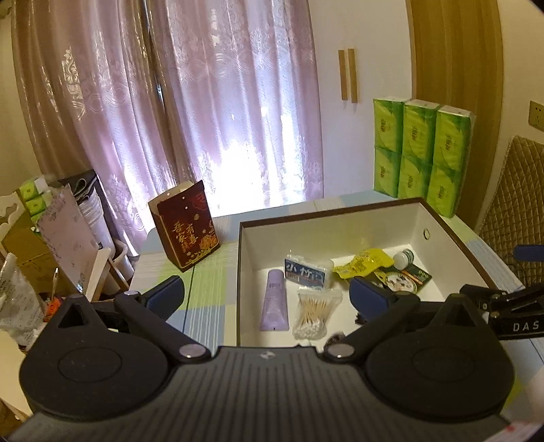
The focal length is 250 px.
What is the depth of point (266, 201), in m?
1.61
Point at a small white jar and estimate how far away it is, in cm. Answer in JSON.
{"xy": [403, 258], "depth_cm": 40.3}
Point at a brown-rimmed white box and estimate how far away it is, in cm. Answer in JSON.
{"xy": [340, 211], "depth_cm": 41.9}
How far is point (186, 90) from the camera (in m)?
1.16
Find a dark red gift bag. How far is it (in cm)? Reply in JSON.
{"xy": [187, 227], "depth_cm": 45.8}
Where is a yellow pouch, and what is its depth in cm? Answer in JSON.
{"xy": [364, 264], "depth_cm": 41.0}
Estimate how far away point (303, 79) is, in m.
1.22
